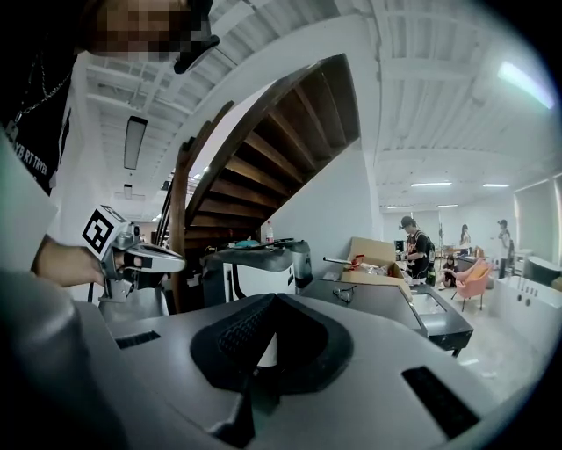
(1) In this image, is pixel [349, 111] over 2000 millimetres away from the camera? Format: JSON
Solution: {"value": false}
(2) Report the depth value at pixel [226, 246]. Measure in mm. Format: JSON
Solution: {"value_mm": 1137}
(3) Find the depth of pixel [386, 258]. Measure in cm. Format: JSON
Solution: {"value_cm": 132.1}
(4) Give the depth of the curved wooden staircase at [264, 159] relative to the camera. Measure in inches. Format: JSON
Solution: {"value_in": 48.7}
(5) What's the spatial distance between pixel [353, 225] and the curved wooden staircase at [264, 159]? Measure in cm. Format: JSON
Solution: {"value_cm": 141.4}
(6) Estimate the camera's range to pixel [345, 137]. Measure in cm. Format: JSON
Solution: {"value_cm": 154.1}
